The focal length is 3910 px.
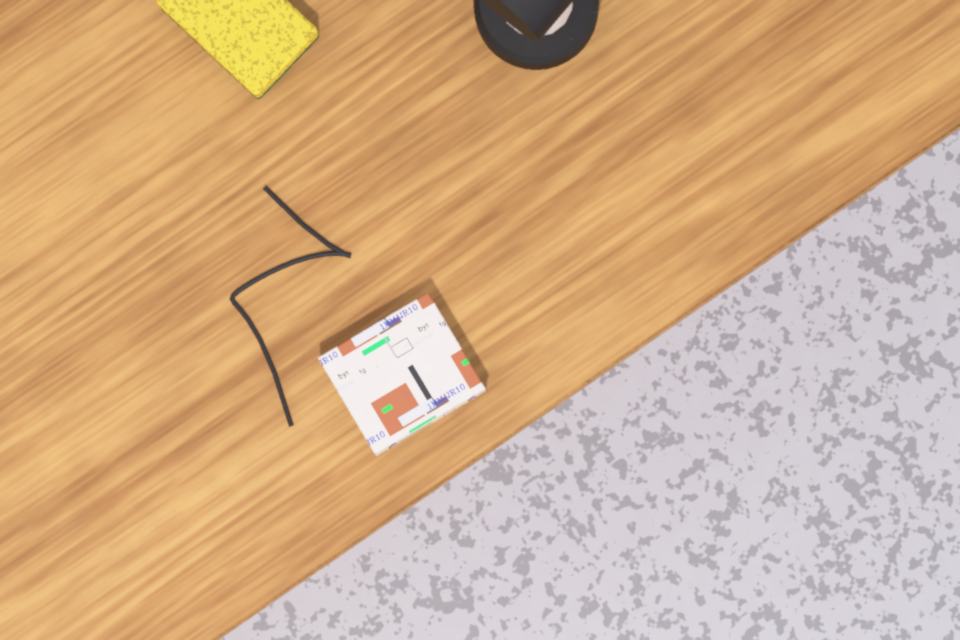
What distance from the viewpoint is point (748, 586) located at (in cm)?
328.1

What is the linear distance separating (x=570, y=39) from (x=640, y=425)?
0.805 metres

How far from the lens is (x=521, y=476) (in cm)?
329.3

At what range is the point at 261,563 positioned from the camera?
2550 mm

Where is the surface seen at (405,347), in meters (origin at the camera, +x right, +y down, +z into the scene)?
(-0.048, 0.018, 2.532)

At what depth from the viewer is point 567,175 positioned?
256.9cm

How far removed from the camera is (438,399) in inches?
99.55

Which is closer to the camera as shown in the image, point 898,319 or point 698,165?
point 698,165

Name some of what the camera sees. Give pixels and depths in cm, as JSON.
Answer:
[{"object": "sponge", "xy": [246, 36], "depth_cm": 255.5}]

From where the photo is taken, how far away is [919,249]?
3.304 meters

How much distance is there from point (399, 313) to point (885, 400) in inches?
33.78

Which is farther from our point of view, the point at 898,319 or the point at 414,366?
the point at 898,319

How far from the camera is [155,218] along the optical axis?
101.22 inches

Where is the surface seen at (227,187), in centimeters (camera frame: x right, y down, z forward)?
(-16.6, -8.7, 257.2)

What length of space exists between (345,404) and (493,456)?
0.773m

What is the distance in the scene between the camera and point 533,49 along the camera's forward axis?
8.337ft

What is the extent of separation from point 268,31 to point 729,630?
91.9cm
